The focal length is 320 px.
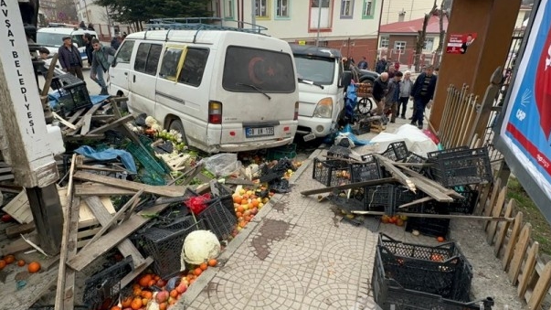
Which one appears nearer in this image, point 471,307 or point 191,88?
point 471,307

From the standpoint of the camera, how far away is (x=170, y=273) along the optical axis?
3.24 metres

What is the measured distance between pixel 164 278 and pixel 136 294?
30cm

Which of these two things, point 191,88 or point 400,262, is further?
point 191,88

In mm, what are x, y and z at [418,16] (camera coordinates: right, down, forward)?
(18269, -17794, 42634)

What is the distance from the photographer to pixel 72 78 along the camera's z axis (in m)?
6.36

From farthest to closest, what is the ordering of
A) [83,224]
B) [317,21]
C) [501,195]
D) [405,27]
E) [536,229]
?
[405,27] > [317,21] > [536,229] > [501,195] > [83,224]

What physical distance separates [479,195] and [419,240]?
112 centimetres

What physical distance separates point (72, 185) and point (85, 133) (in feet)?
5.96

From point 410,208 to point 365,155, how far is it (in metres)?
1.59

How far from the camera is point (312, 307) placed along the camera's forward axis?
117 inches

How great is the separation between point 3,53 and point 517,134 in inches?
216

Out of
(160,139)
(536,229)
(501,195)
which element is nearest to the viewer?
(501,195)

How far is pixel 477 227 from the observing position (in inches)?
177

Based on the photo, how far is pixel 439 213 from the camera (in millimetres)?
4304

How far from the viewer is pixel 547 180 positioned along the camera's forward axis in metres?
3.37

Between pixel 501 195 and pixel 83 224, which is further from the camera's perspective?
pixel 501 195

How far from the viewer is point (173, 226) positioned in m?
3.49

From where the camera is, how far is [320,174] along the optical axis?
5602 mm

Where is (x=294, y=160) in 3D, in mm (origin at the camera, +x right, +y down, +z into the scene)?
(392, 118, 6829)

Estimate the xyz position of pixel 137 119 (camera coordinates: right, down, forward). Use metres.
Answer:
(-3.02, -0.78, 6.82)

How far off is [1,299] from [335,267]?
3292 mm

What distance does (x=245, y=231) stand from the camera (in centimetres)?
405
